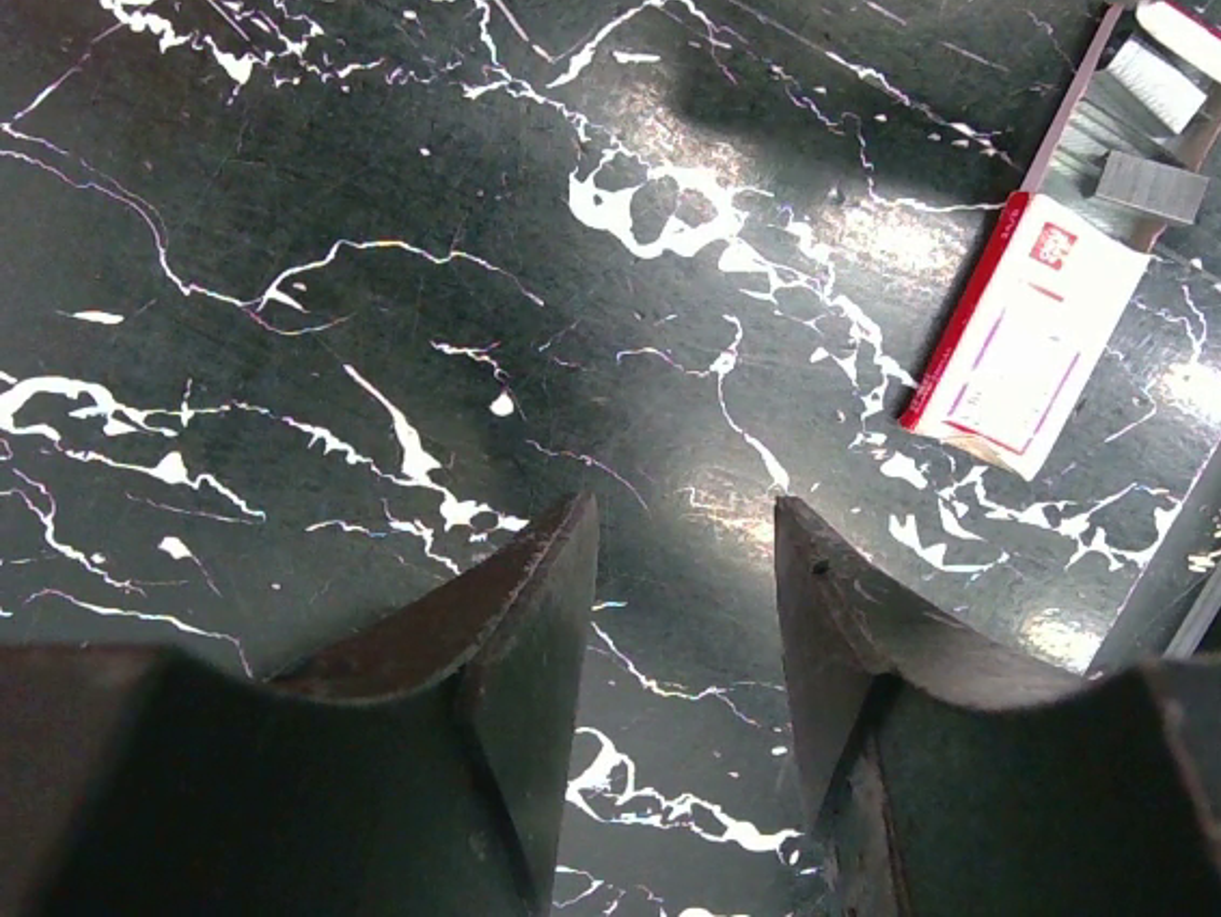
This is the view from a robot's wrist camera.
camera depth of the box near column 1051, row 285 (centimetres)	21.7
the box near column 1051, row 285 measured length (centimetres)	6.6
